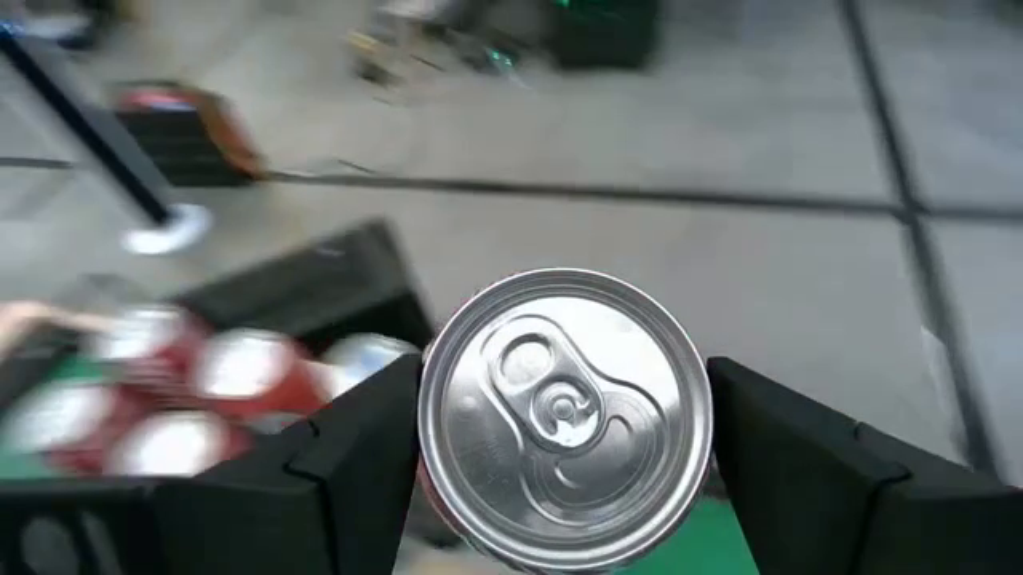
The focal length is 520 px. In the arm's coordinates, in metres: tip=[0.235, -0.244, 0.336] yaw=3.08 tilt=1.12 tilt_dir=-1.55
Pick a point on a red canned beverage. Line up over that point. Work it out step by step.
Red canned beverage: pixel (563, 419)
Spot straight below the gripper: (566, 377)
Gap right in the picture ≈ 0.000 m
Gap up in the picture ≈ -0.014 m
Picture right, in the arm's axes = (cos(yaw), sin(yaw)) = (cos(3.08), sin(3.08)) = (-0.998, 0.062)
Picture up, in the arm's axes = (-sin(yaw), cos(yaw)) = (-0.062, -0.998)
Move = gap right × picture right + gap up × picture up = 0.000 × (-0.998, 0.062) + (-0.014) × (-0.062, -0.998) = (0.001, 0.014) m
Goal = tip + move = (0.235, -0.244) + (0.001, 0.014) = (0.236, -0.230) m
Distance to move = √(0.001² + 0.014²) = 0.014 m
Already lined up (within 0.02 m)? 0.014 < 0.02, so yes
